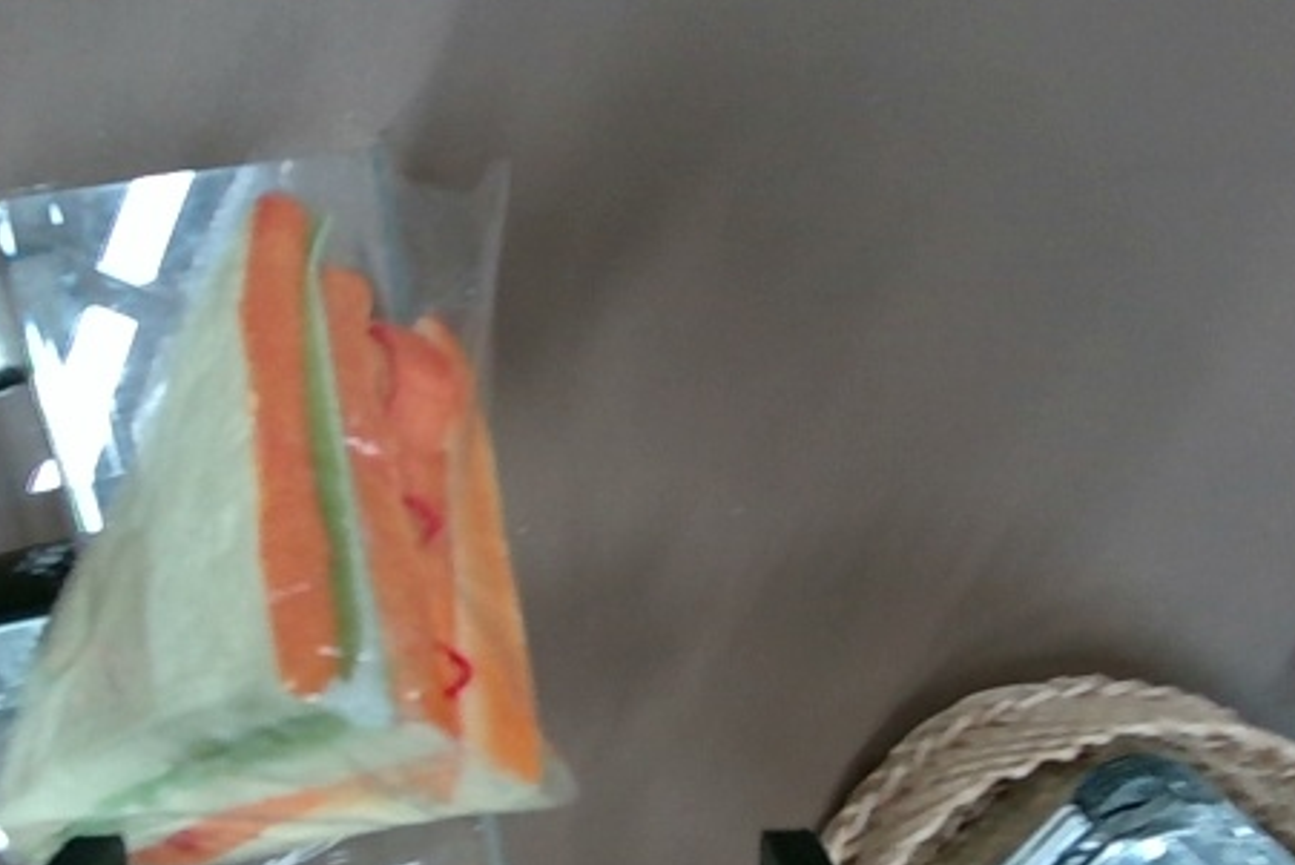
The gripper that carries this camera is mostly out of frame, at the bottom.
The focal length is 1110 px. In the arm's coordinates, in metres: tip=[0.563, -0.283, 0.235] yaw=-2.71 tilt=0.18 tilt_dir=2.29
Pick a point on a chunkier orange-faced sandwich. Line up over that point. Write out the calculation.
Chunkier orange-faced sandwich: at (285, 662)
Spot straight below the gripper: (454, 832)
Gap right in the picture ~ -0.019 m
Gap up in the picture ~ 0.033 m
Picture right, in the arm's axes = (cos(yaw), sin(yaw)) = (cos(-2.71), sin(-2.71)) = (-0.908, -0.418)
Picture up, in the arm's axes = (-sin(yaw), cos(yaw)) = (0.418, -0.908)
Move = gap right * picture right + gap up * picture up = -0.019 * (-0.908, -0.418) + 0.033 * (0.418, -0.908) = (0.031, -0.022) m
Goal = tip + move = (0.563, -0.283) + (0.031, -0.022) = (0.594, -0.305) m
Length of the move = sqrt(0.031**2 + (-0.022)**2) = 0.038 m
Lined up to begin with (within 0.02 m)? 0.038 >= 0.02, so no
